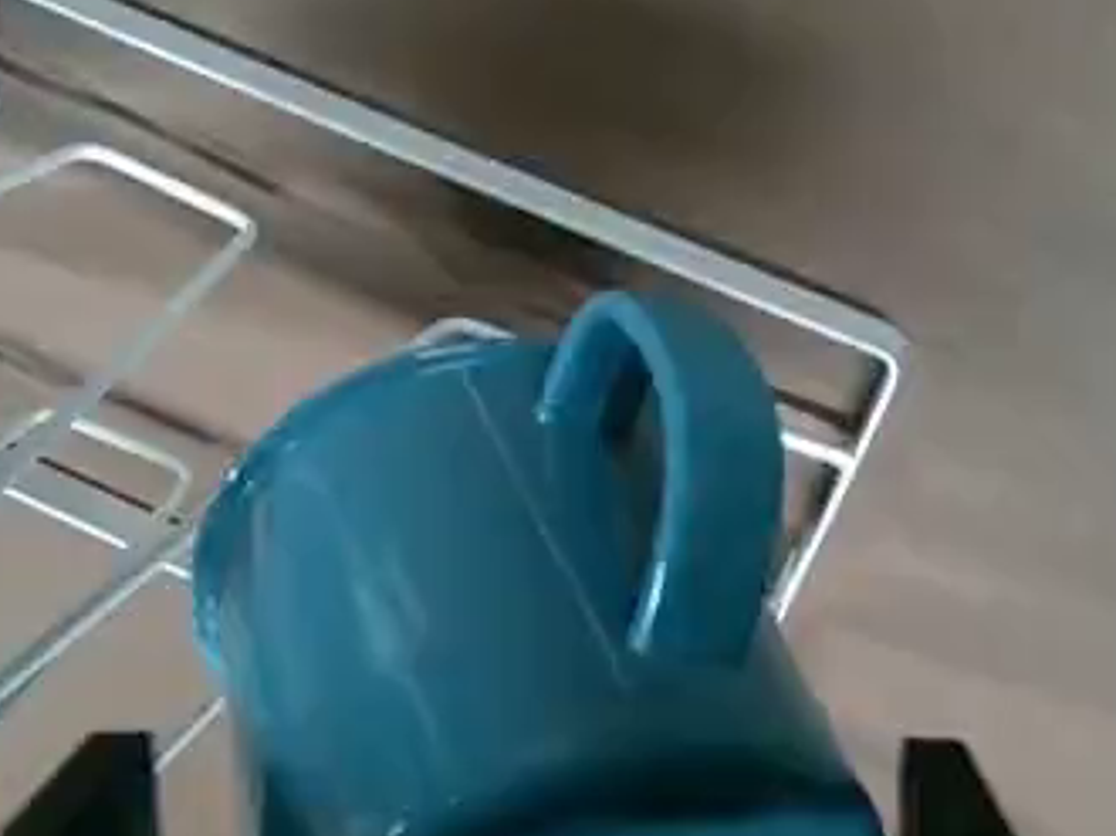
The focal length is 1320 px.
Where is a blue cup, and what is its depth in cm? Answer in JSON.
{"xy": [532, 742], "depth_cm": 12.1}
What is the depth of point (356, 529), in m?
0.146
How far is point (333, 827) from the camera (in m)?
0.123
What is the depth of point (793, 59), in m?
0.245
